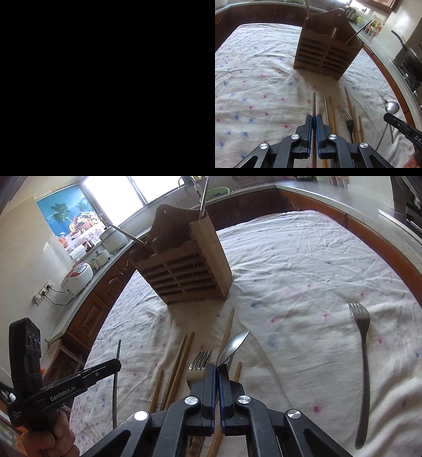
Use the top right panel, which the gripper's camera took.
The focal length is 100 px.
**Question:** Okay, the point at (245, 156) versus the wooden holder at (326, 56): which one's closer to the camera?
**Answer:** The point at (245, 156)

**Question:** Okay, the point at (355, 123) versus the point at (292, 22): which one's closer to the camera?
**Answer:** The point at (355, 123)

**Question:** Okay, the point at (244, 103) versus the point at (350, 140): which one's closer to the camera?
**Answer:** The point at (244, 103)

**Question:** Looking at this photo, what's the depth of the point at (341, 110)? Give it in inches.
**Answer:** 9.3 inches

